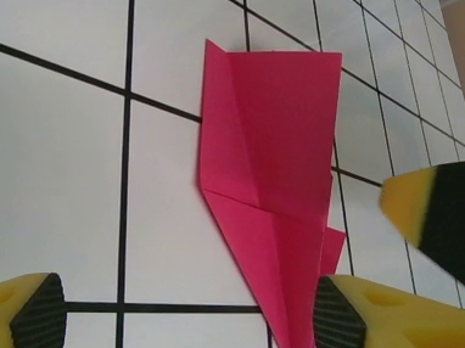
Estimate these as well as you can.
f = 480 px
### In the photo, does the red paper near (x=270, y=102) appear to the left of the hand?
no

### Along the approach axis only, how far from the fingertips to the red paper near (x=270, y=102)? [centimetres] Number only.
18.8

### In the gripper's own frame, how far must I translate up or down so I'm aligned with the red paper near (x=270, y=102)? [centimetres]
down: 4.3

